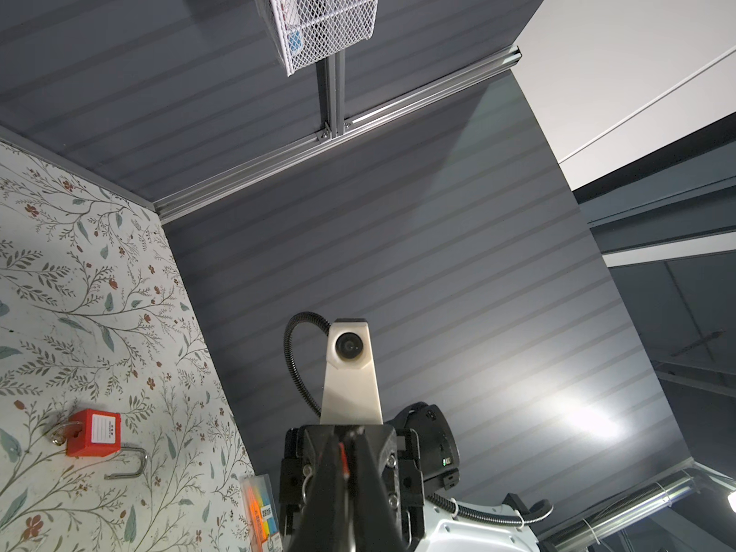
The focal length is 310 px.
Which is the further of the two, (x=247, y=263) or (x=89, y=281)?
(x=247, y=263)

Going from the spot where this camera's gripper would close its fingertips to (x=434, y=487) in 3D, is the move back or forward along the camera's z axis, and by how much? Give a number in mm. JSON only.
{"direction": "forward", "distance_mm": 210}

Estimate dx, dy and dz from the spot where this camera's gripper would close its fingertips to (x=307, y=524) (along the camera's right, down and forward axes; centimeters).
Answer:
(-0.4, -0.4, -3.2)

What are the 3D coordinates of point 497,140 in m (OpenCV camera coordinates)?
(0.317, -0.314, 0.795)

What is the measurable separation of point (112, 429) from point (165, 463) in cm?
11.8

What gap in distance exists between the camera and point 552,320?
0.777 meters

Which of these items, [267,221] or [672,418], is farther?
[672,418]

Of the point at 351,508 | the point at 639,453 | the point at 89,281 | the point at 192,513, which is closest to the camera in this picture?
the point at 351,508

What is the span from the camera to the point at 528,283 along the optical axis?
77.8 cm

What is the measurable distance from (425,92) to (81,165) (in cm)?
72.4

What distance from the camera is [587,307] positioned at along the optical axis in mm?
785

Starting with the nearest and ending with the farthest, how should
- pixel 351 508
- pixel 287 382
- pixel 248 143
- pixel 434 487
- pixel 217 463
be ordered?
pixel 351 508 → pixel 434 487 → pixel 217 463 → pixel 248 143 → pixel 287 382

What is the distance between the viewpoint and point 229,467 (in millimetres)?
553

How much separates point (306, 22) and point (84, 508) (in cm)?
49.3

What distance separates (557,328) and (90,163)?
101.3cm

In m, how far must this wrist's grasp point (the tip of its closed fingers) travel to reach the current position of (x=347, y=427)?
0.144

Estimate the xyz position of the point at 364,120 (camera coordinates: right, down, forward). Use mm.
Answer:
(-13, -350, 750)

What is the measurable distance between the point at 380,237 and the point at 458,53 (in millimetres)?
416

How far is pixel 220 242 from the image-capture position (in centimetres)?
72.1

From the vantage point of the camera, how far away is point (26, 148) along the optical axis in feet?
1.249

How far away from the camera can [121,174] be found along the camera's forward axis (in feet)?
1.825

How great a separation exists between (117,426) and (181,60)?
447mm

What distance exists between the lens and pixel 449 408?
74.4cm

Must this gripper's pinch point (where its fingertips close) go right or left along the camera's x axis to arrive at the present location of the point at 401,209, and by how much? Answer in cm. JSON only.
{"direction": "right", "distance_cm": 8.6}

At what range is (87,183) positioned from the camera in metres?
0.459

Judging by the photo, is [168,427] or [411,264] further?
[411,264]

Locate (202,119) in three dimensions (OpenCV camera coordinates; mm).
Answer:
(-295, -258, 525)
